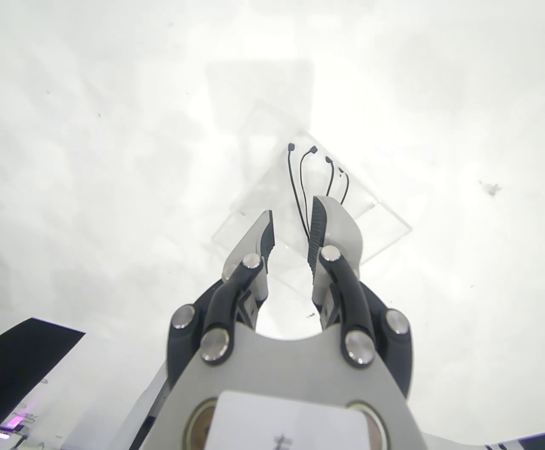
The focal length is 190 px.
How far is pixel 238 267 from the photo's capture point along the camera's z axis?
0.272ft

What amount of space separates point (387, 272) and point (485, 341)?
171 mm

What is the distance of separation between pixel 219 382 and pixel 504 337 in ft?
1.099

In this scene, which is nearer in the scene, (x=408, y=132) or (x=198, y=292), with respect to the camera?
(x=408, y=132)

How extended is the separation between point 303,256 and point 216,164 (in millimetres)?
112

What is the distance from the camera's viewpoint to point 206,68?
0.119 m

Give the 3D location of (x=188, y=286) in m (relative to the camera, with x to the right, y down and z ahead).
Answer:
(-0.111, 0.084, 0.209)

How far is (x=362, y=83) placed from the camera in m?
0.119

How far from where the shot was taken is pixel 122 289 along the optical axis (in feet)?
0.706

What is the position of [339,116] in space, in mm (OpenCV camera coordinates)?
(34, -63, 128)

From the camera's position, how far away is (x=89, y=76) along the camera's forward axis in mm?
124

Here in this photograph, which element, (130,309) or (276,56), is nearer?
(276,56)

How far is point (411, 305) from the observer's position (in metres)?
0.205

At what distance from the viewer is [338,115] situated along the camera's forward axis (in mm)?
127

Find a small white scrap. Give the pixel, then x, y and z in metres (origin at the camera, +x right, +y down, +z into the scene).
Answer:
(489,187), at (0.152, -0.017, 0.144)

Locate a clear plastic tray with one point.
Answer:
[383, 230]

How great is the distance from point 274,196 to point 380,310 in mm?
109

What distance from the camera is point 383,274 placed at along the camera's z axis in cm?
18.8

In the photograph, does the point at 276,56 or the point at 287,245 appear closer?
the point at 276,56
